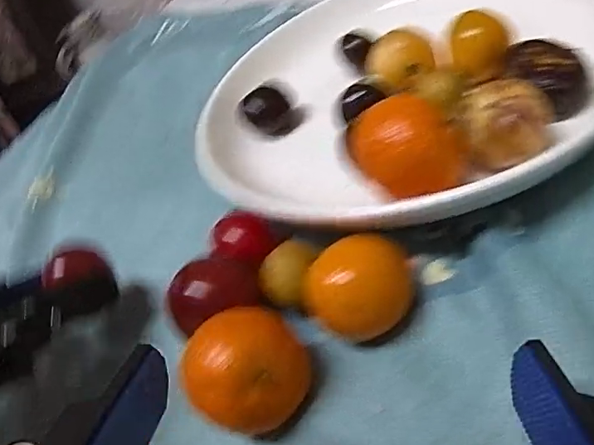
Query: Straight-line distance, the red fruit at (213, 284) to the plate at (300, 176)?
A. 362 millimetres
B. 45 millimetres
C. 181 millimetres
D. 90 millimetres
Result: D. 90 millimetres
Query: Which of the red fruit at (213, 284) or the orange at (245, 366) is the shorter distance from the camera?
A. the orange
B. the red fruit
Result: A. the orange
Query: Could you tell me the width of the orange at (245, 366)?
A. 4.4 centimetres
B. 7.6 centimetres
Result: A. 4.4 centimetres
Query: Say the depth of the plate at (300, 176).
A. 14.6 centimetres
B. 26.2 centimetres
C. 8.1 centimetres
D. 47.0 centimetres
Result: B. 26.2 centimetres
